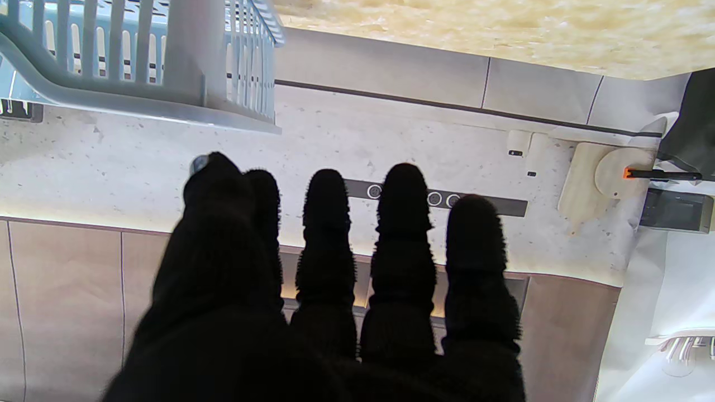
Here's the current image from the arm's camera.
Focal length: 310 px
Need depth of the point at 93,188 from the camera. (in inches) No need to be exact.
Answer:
25 in.
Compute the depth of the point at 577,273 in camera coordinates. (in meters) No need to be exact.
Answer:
0.67 m.
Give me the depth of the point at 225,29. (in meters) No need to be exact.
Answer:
0.26 m.
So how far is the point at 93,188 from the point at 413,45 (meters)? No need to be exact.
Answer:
0.71 m.
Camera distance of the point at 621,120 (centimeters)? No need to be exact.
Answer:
59 cm.
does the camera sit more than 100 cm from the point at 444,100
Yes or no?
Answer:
No.
